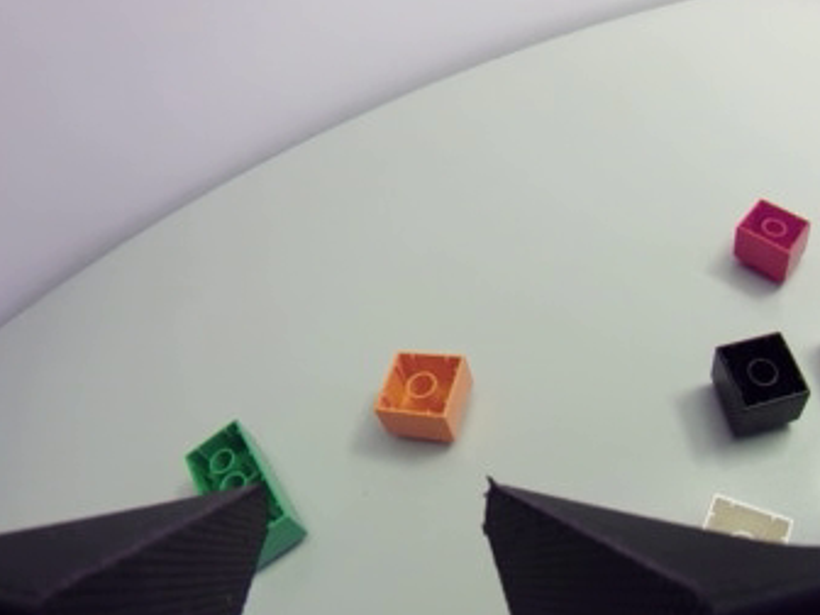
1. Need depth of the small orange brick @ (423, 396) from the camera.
I'd say 226 millimeters.
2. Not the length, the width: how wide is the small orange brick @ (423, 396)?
37 millimeters, roughly.
